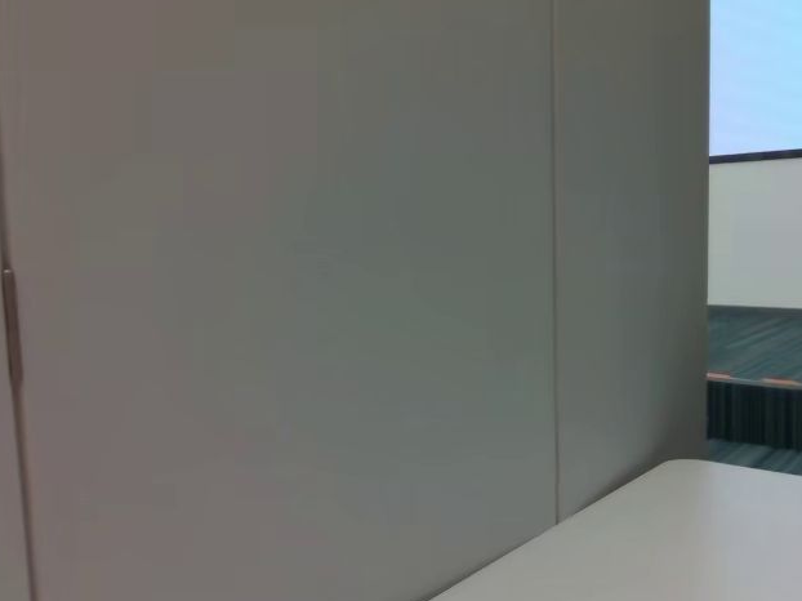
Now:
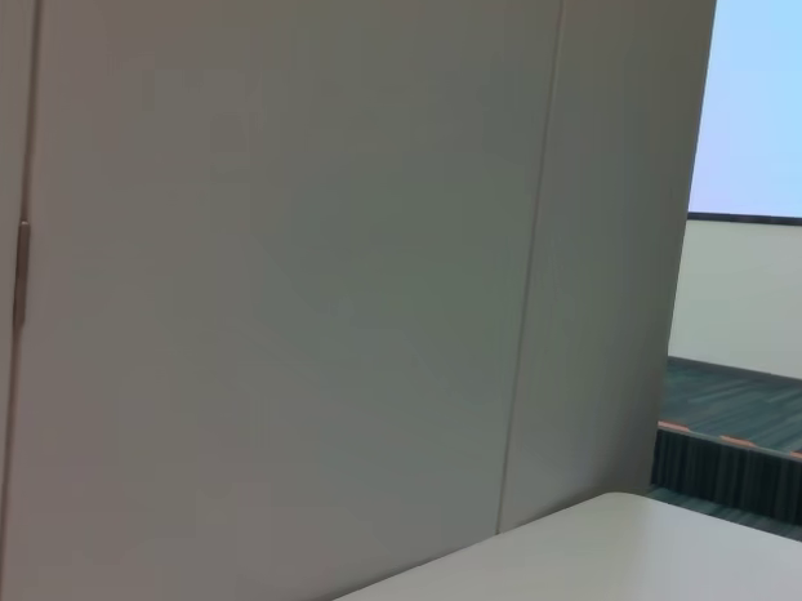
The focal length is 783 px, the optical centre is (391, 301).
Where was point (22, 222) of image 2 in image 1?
[5, 270]
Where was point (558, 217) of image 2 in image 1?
[580, 181]
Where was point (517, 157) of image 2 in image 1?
[529, 124]
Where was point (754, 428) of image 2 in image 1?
[797, 366]
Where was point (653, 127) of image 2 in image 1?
[665, 72]
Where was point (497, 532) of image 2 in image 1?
[557, 519]
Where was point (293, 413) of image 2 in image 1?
[327, 430]
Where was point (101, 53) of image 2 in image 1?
[65, 73]
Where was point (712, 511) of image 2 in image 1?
[763, 455]
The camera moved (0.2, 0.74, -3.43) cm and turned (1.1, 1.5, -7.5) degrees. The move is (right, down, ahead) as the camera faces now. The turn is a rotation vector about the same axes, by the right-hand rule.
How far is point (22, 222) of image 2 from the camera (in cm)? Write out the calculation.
Match in image 1: (5, 270)
Lens distortion: small
Without the rotation = (5, 270) rotated by (-1.1, -1.5, 7.5) degrees = (-14, 233)
Parallax in x = -14 - 22 = -36 px
Pixels from centre = -14 - 391 = -405 px
Depth = (focal length * move right - pixels from centre * move ahead) / parallax = (783 * 0.2 - (-405) * (-3.43)) / (-36) = (156.6 - 1389.15) / (-36) = -1232.55 / (-36) = 34.2 cm
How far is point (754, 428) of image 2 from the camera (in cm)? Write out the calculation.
Match in image 1: (797, 366)
Lens distortion: small
Without the rotation = (797, 366) rotated by (-1.1, -1.5, 7.5) degrees = (760, 431)
Parallax in x = 760 - 754 = 6 px, too small to triangulate
Depth by eye ~ 334.4 cm
